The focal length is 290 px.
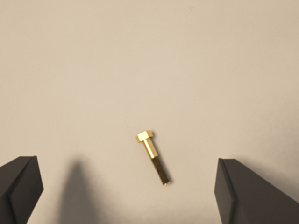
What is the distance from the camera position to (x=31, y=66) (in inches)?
5.57

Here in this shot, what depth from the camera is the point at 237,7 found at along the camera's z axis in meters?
0.13

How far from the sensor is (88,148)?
0.425 ft

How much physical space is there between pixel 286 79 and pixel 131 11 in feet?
0.25

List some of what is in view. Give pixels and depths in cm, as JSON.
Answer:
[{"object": "bolt", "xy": [152, 154], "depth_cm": 12.0}]

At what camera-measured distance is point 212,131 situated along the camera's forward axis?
0.404ft

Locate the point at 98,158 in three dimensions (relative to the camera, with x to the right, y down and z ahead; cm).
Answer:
(-2.3, 2.1, 12.8)

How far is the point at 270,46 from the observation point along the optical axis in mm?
126

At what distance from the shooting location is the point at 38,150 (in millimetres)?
133

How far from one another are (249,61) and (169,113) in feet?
0.14

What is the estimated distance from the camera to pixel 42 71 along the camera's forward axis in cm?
14.0

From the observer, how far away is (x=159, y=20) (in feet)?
0.45

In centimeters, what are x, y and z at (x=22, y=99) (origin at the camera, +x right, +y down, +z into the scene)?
(-6.1, -0.6, 13.9)

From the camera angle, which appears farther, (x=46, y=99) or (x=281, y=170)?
(x=46, y=99)

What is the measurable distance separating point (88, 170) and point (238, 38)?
0.293 ft

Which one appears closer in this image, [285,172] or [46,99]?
[285,172]
